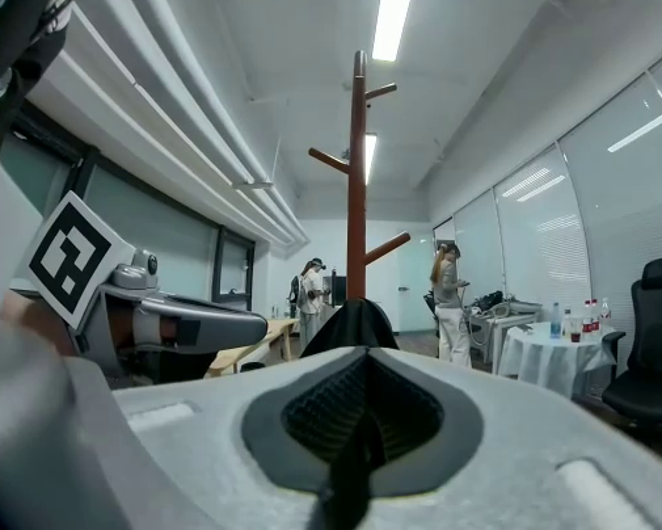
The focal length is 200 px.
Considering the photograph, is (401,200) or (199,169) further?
(401,200)

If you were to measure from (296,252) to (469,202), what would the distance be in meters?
3.584

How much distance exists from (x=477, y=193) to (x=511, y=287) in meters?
1.536

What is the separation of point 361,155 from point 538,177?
2.449 meters

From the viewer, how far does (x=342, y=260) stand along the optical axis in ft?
14.211

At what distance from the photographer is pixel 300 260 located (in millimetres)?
4407

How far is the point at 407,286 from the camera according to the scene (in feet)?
13.514

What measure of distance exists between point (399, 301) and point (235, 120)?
418.0 cm

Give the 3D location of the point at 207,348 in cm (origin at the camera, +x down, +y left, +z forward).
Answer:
(6.1, 9.2, 13.3)

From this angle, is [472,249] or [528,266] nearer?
[528,266]

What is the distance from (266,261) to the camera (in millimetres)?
3454

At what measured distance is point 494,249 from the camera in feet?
6.969

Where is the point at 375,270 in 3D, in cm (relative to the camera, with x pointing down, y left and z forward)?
(13.4, -96.7, 423.5)

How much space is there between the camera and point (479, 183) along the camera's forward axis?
235.7cm

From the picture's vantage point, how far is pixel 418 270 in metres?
4.130

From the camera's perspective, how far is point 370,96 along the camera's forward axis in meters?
0.377

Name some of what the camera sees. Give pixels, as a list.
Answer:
- garment [350,322]
